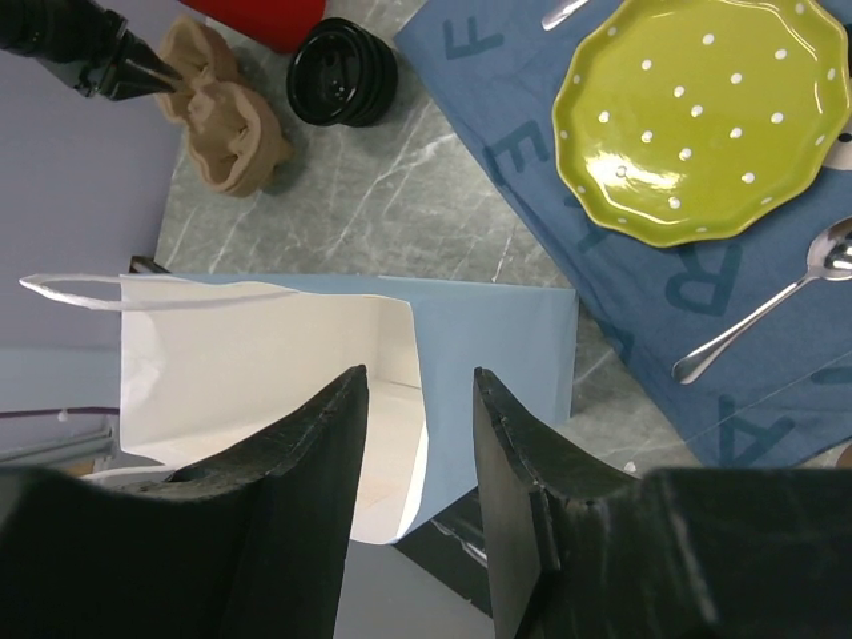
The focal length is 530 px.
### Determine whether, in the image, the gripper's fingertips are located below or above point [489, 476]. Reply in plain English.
In the image, the gripper's fingertips are above point [489, 476].

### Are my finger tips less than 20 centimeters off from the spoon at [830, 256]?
no

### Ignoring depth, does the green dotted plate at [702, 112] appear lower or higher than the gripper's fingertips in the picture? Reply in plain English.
The green dotted plate at [702, 112] is higher in the picture.

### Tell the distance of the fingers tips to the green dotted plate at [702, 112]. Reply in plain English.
35 centimeters from the fingertips.

